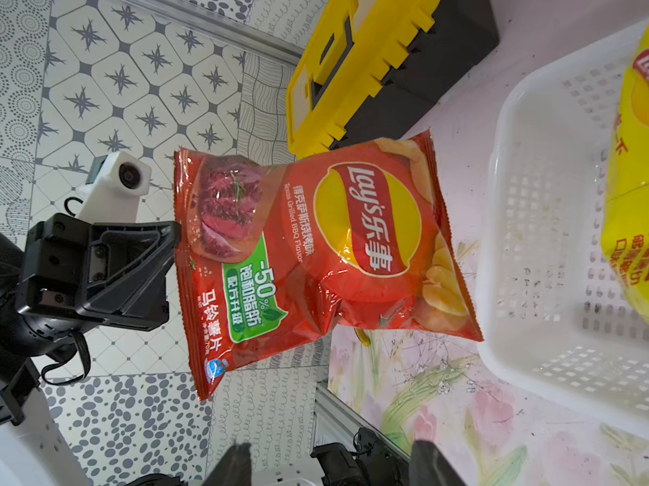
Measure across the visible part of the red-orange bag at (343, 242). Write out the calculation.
True span ≈ 19.5 cm
Endpoints: (178, 277), (447, 220)
Span in pixels = √((447 − 178)² + (277 − 220)²) = 275 px
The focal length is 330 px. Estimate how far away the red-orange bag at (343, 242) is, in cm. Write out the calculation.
Depth = focal length × true span ÷ span in pixels = 330 × 19.5 ÷ 275 = 23.4 cm
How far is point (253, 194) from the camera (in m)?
0.236
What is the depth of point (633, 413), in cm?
22.5
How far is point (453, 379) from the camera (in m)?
0.483
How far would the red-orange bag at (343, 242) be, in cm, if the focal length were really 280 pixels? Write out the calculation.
Depth = focal length × true span ÷ span in pixels = 280 × 19.5 ÷ 275 = 19.9 cm
